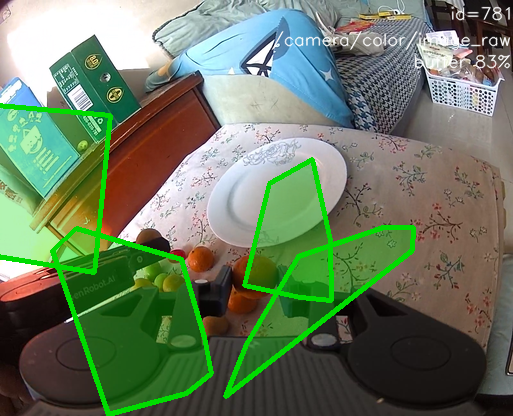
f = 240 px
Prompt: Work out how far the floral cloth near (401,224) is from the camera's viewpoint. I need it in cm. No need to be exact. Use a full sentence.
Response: The camera is separated from the floral cloth near (401,224) by 22cm.

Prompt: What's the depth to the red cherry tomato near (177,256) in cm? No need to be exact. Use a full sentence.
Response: The distance from the camera to the red cherry tomato near (177,256) is 32cm.

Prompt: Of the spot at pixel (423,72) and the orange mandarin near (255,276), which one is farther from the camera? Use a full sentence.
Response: Of the two, the orange mandarin near (255,276) and the spot at pixel (423,72), the farther is the spot at pixel (423,72).

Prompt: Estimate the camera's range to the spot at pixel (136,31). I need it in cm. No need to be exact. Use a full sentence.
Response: Along the camera's viewing axis, the spot at pixel (136,31) is 62cm out.

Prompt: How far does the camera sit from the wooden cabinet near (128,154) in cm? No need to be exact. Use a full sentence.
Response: The camera sees the wooden cabinet near (128,154) at a depth of 43cm.

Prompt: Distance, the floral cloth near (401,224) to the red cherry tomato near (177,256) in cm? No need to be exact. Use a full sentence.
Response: The distance of the floral cloth near (401,224) from the red cherry tomato near (177,256) is about 29cm.

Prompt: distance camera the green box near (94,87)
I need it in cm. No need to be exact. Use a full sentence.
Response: Seen from the camera, the green box near (94,87) lies at a depth of 32cm.

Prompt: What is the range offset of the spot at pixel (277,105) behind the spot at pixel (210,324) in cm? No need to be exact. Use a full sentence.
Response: Measured from the camera, the spot at pixel (277,105) sits behind the spot at pixel (210,324) by 20cm.

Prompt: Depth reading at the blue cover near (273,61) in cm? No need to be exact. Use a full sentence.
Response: In this image, the depth of the blue cover near (273,61) is roughly 33cm.

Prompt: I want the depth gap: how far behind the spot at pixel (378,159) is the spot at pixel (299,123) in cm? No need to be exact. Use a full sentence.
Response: With the spot at pixel (378,159) set to zero depth, the spot at pixel (299,123) sits at 13cm.

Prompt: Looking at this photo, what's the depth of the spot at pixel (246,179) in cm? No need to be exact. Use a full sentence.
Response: The range from the camera to the spot at pixel (246,179) is 37cm.

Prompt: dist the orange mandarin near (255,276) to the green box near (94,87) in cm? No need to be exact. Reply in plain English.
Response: Straight-line distance, the orange mandarin near (255,276) to the green box near (94,87): 44cm.

